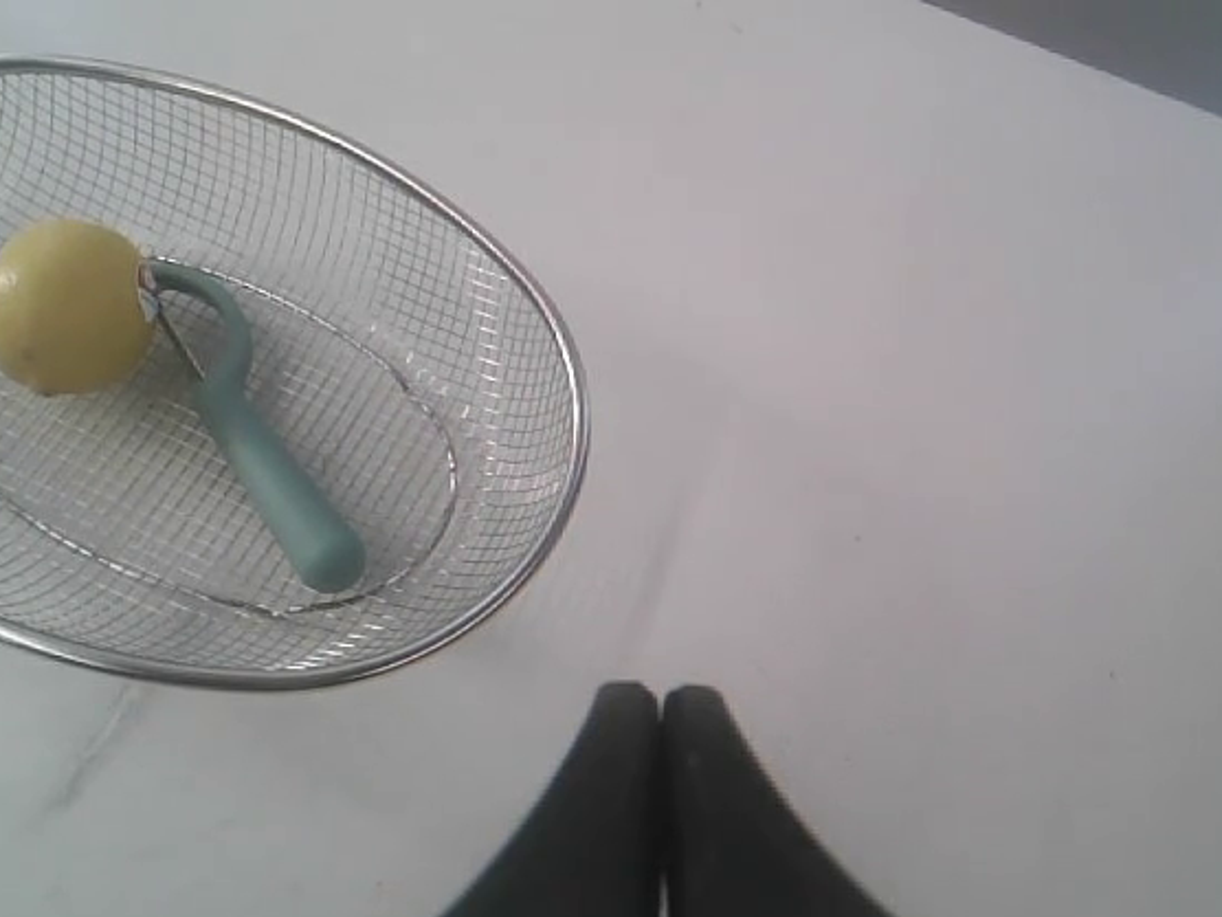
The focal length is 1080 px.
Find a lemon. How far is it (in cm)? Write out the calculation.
Position in the image: (64, 319)
Opposite edges: (44, 221), (76, 391)
Apparent size = sqrt((76 - 44)^2 + (391 - 221)^2) = 173 px
Actual size: about 5.9 cm
Distance from the camera = focal length * actual size / apparent size = 1080 * 5.9 / 173 = 36.8 cm
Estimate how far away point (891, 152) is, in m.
0.55
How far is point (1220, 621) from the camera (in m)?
0.46
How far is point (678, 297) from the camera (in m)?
0.49
